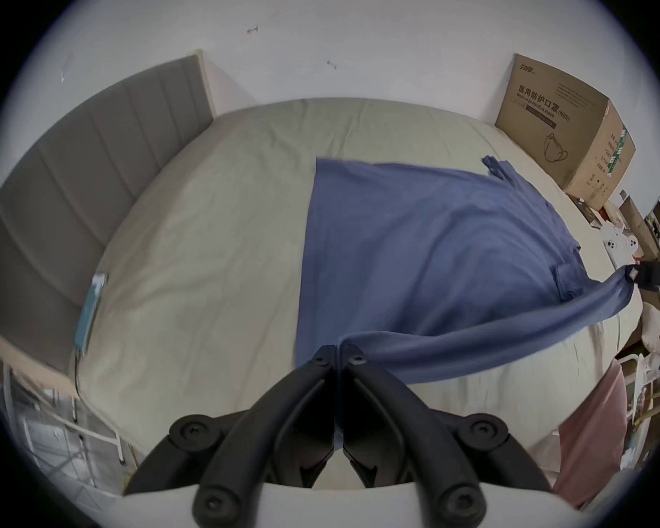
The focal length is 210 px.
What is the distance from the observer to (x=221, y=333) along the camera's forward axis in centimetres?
21.6

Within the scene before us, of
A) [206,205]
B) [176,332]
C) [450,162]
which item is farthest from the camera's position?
[450,162]

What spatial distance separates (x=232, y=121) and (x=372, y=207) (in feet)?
2.413

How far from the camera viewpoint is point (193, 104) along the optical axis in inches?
21.68

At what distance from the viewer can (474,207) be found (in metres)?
0.316

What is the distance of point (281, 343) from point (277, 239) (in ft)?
0.474

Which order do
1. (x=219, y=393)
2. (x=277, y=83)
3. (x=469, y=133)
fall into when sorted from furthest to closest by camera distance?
(x=277, y=83), (x=469, y=133), (x=219, y=393)

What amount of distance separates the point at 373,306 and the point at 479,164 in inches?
19.83

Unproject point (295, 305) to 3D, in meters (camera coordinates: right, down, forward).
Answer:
(-0.040, 0.048, 0.233)

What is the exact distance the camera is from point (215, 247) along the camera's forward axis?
0.932ft

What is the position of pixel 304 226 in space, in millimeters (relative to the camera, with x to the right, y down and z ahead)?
(-37, -54, 296)

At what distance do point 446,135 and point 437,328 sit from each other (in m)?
0.627

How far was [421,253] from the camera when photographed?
26.2 centimetres

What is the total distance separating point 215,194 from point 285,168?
0.487ft

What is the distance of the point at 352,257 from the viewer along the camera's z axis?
10.31 inches

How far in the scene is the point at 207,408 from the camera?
0.167 meters

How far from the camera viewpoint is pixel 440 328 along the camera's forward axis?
0.673 ft

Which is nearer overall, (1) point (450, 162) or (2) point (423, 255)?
(2) point (423, 255)

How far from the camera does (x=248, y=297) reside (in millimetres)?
240

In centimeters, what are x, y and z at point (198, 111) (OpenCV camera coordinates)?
(-56.1, -63.9, 59.9)

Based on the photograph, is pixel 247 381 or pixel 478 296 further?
pixel 478 296

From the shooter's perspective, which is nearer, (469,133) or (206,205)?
(206,205)

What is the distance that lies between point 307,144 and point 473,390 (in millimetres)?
556
